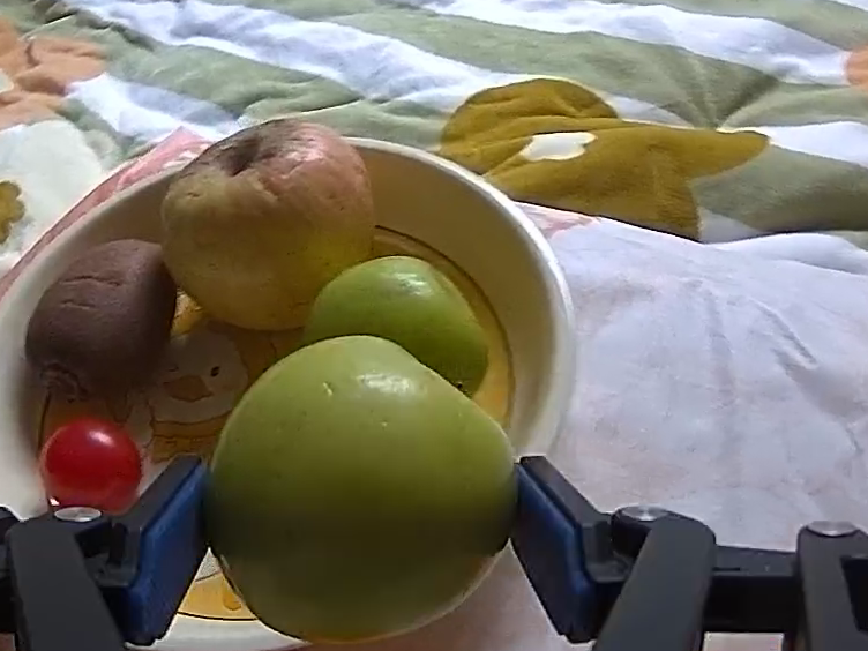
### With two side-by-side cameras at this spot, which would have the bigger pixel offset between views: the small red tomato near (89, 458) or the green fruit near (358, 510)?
The green fruit

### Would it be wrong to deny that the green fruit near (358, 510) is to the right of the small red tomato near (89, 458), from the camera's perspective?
Yes

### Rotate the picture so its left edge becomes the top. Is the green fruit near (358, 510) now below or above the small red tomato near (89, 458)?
Below

